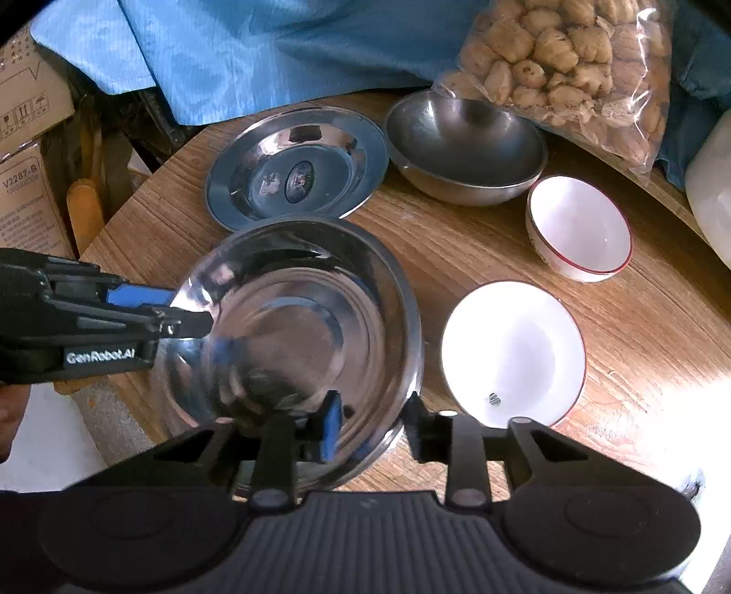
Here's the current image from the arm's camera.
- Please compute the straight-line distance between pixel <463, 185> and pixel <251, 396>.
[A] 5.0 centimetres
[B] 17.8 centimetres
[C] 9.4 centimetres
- [B] 17.8 centimetres
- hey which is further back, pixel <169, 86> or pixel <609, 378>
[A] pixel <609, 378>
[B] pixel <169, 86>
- [B] pixel <169, 86>
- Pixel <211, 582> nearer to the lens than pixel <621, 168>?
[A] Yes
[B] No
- [A] Yes
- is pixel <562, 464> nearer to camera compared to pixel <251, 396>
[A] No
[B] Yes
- [B] Yes
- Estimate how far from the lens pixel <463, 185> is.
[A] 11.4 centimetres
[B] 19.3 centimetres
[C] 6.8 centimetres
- [B] 19.3 centimetres
